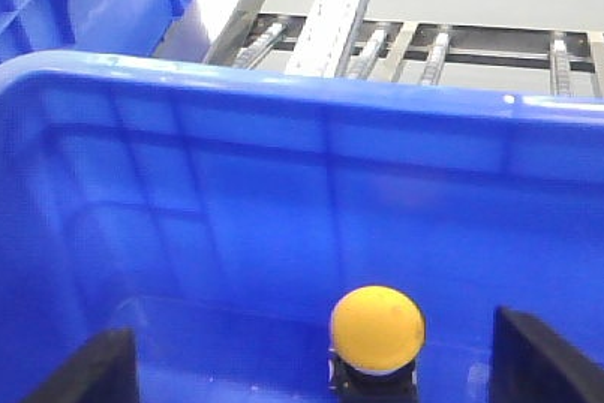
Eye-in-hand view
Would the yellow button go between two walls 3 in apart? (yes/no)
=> yes
